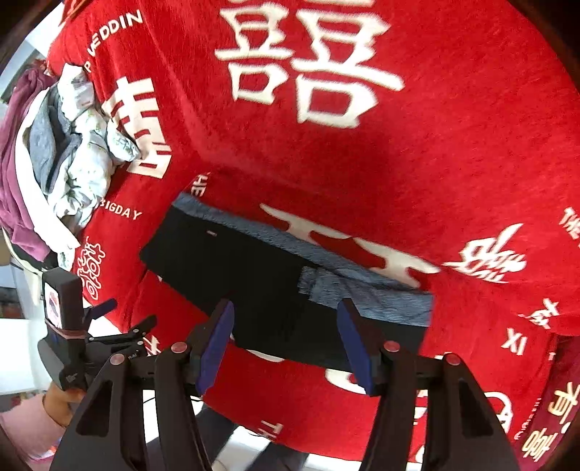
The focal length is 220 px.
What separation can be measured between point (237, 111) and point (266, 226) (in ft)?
0.661

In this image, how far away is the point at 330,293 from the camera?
0.339 m

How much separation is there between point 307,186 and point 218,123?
0.595 ft

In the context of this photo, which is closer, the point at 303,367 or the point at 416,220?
the point at 416,220

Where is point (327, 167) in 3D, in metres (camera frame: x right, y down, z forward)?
(0.059, -0.109, 0.288)

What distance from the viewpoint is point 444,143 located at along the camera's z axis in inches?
7.48

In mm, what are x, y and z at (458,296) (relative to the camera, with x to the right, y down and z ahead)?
(351, 102, 344)

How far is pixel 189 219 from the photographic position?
427 millimetres

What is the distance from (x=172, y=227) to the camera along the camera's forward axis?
0.434 m

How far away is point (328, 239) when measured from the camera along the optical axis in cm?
40.2

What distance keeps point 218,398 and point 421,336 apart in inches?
16.03

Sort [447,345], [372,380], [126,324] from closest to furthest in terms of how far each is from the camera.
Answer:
[372,380]
[447,345]
[126,324]

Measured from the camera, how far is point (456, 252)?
280mm

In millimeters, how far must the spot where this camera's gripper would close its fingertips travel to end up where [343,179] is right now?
221

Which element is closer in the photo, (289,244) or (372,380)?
(372,380)

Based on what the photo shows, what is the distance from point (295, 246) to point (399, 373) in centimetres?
31.9

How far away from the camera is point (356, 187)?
0.289 meters

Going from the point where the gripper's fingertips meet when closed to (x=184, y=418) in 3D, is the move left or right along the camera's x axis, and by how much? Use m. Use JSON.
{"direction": "left", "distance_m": 0.030}

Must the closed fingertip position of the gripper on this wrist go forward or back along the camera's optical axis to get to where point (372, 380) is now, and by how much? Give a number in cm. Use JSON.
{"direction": "back", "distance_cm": 6.5}

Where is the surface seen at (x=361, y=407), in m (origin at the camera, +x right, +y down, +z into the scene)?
(0.142, 0.298, 0.317)

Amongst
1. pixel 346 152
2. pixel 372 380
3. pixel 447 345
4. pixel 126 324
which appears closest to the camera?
pixel 372 380

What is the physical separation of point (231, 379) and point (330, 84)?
0.503 metres

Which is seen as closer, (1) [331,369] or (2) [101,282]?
(1) [331,369]

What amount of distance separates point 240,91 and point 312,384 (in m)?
0.486

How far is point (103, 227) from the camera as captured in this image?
484mm

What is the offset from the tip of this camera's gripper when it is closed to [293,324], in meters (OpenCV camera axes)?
(0.012, 0.087, 0.213)

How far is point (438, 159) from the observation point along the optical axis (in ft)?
0.676
